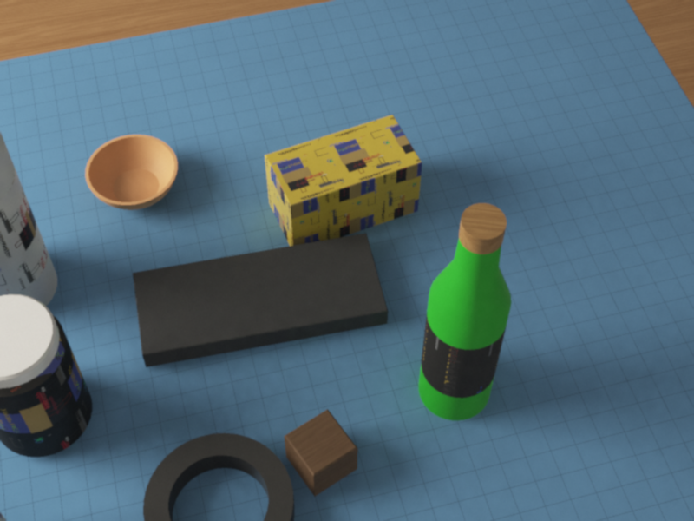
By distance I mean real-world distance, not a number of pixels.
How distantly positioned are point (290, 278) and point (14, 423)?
26.1 centimetres

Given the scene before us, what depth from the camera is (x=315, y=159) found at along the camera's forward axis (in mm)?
939

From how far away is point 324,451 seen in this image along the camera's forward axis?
809mm

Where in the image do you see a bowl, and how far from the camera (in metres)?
(132, 171), 1.017 metres

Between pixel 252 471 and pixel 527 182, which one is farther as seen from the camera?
pixel 527 182

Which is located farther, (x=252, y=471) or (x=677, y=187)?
(x=677, y=187)

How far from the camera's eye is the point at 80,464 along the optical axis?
0.847 m

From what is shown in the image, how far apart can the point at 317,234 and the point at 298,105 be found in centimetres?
17.8

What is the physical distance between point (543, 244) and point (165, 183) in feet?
1.177

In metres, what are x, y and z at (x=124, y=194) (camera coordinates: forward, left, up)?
(1.001, 0.211, 0.063)

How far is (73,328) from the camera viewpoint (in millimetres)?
920

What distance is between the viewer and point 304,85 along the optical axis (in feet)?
3.573

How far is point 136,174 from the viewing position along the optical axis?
1.015 metres

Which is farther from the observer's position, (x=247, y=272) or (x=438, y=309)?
(x=247, y=272)

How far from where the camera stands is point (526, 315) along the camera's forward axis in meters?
0.929

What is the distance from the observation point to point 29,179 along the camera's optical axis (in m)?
1.017

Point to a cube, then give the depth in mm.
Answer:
[321,452], 809 mm

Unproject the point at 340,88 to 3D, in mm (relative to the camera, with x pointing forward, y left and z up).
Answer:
(1087, 7, 177)

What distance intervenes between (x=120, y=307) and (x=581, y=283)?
1.348 ft
